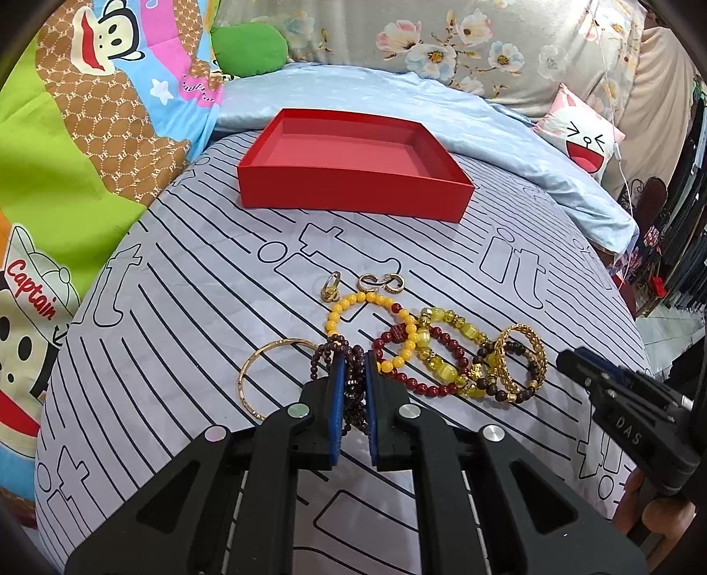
The point at (x=326, y=515) or the point at (x=390, y=442), which one's closer? Answer in JSON.
=> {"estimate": "point at (x=390, y=442)"}
How far apart, point to point, are the point at (x=332, y=82) and the point at (x=142, y=318) in millimetres? Answer in JSON.
=> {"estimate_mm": 801}
Estimate the distance from the camera to the point at (x=142, y=318). (in millimetres) Answer in JSON.
=> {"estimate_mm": 163}
Need to know the nearer one: the point at (x=332, y=82) or the point at (x=195, y=84). Answer in JSON.
=> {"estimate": "point at (x=195, y=84)"}
Give the 3D distance separating the point at (x=276, y=184) and the point at (x=121, y=316). (in millimetres) Answer in JSON.
=> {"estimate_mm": 186}
